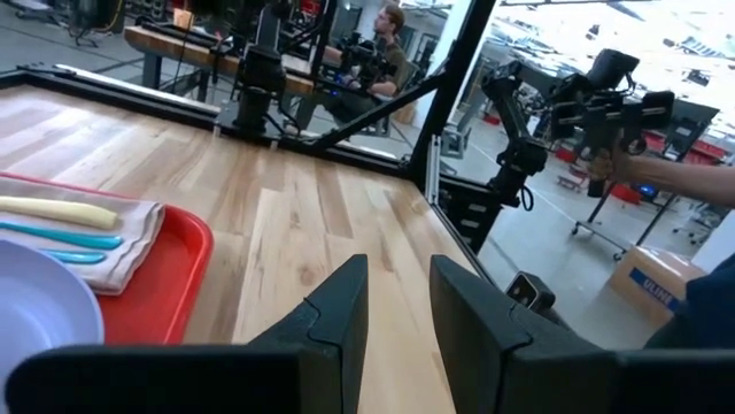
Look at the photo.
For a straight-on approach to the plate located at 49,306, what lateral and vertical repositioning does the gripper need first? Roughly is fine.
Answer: 0.22 meters left and 0.09 meters down.
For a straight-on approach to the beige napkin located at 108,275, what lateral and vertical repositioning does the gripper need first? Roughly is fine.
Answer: 0.22 meters left and 0.09 meters down.
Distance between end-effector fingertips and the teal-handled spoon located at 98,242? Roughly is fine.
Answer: 0.34 meters.
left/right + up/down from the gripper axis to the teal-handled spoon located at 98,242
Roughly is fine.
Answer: 0.26 meters left and 0.08 meters down.
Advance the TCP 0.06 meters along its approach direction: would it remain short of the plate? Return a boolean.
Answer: True
